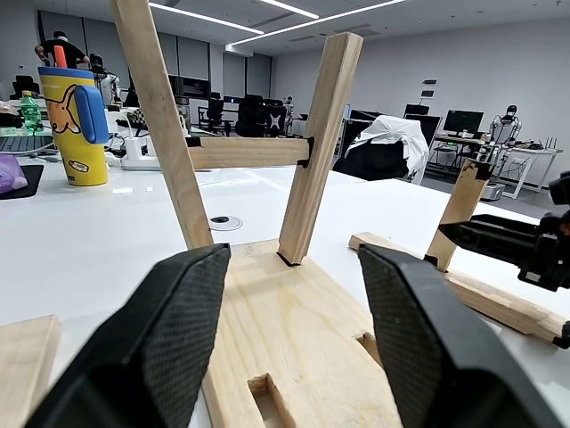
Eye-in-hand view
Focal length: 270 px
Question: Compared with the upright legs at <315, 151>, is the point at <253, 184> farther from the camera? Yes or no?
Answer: Yes

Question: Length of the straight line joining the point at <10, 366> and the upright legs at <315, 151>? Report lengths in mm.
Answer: 268 mm

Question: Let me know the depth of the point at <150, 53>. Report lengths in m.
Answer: 0.167 m

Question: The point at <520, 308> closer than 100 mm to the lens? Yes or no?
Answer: No

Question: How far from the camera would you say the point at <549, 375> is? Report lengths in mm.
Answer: 210 mm

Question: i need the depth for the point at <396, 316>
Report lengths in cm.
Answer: 6.9 cm

